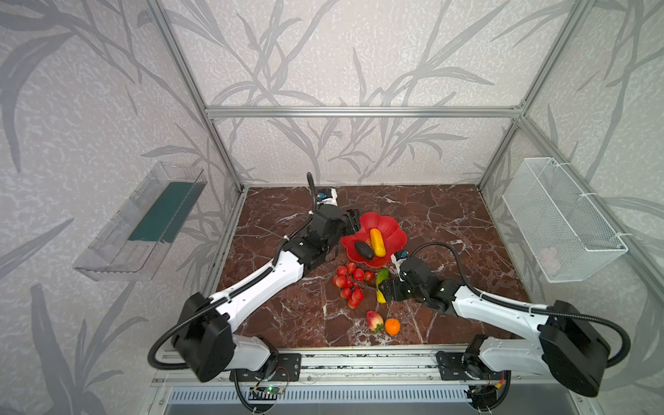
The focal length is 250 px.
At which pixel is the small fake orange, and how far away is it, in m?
(392, 325), 0.792 m
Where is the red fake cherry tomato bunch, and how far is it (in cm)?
(349, 278), 87.7 cm
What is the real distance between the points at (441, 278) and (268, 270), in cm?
44.5
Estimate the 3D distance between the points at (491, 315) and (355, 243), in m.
0.54
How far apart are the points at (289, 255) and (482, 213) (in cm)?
95.1
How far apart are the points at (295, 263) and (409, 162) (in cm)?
83.0
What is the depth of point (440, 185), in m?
1.25
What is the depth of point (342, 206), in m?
1.15
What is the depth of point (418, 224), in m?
1.10
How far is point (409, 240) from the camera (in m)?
1.05
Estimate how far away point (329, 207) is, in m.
0.62
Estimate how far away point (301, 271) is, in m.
0.55
